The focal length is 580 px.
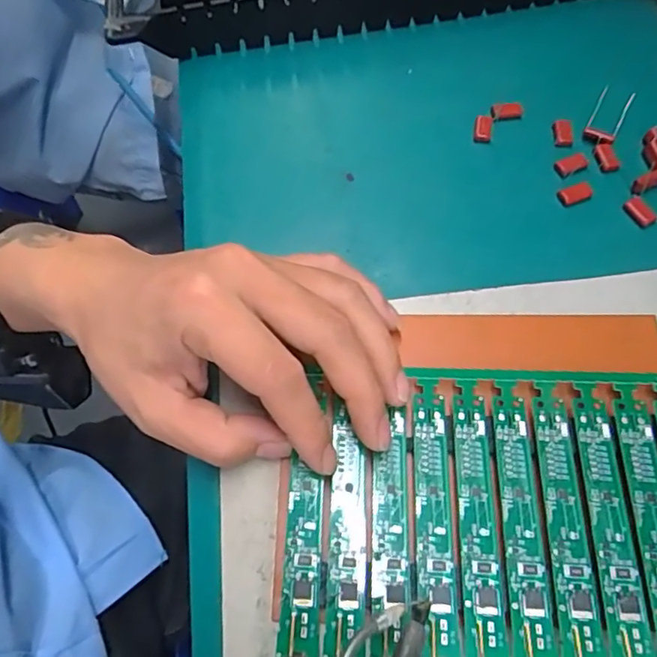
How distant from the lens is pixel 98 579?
0.37 metres

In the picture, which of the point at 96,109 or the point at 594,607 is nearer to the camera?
the point at 594,607

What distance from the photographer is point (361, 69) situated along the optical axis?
35.6 cm

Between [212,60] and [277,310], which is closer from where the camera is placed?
[277,310]

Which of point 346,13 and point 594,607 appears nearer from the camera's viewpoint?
point 594,607

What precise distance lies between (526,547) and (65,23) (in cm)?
62.4

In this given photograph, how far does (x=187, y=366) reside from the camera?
0.23 metres

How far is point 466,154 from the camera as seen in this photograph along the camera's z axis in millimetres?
321

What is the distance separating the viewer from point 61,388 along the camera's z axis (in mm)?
305

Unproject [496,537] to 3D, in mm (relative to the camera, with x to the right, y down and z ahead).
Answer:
(65, 81, 222)

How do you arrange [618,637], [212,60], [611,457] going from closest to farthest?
[618,637], [611,457], [212,60]

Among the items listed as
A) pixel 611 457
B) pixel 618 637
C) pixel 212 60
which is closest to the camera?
pixel 618 637

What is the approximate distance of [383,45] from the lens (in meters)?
0.36

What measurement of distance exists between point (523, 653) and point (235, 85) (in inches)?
13.16

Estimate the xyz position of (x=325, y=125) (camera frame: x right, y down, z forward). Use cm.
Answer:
(-0.2, -11.8, 33.5)

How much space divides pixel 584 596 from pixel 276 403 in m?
0.13

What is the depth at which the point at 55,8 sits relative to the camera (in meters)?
0.56

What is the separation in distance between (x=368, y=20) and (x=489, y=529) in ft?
1.01

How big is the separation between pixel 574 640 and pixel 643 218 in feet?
0.67

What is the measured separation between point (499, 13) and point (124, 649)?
47.9cm

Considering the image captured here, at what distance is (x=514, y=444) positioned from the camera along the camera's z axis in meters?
0.24

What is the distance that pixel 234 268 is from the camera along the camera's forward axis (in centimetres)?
22.5

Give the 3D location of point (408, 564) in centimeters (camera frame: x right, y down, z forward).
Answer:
(3.0, 9.0, 21.9)
